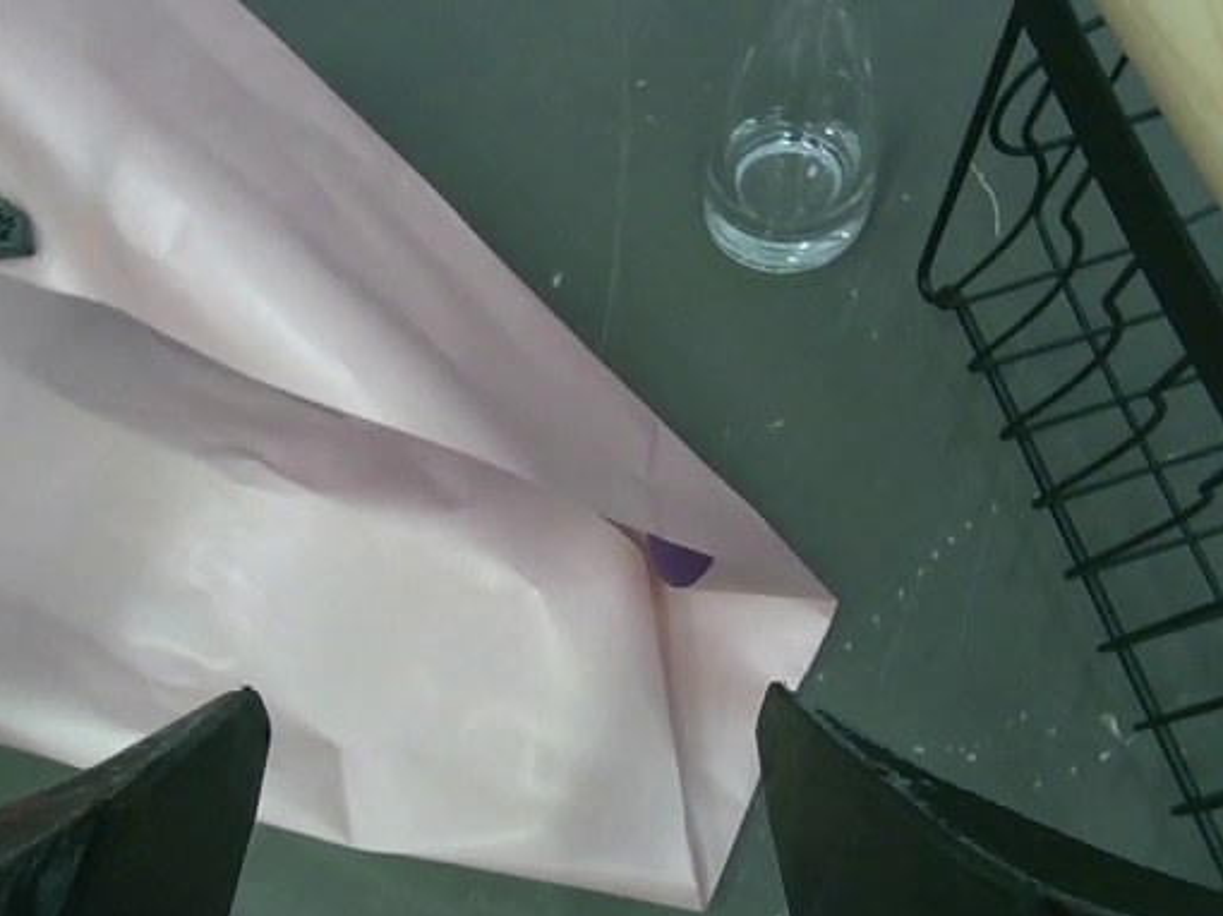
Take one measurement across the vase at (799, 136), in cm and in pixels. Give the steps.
Real size: about 6.1 cm
Edge pixels: (720, 136), (878, 136)
Size in the image = 878 - 720 = 158 px
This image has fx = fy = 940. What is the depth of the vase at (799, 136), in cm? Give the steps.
Depth = focal length * real size / size in the image = 940 * 6.1 / 158 = 36.3 cm
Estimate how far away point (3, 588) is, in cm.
34.8
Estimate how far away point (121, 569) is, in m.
0.35
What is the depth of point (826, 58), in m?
0.34
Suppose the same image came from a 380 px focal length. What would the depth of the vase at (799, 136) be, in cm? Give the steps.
Depth = focal length * real size / size in the image = 380 * 6.1 / 158 = 14.7 cm
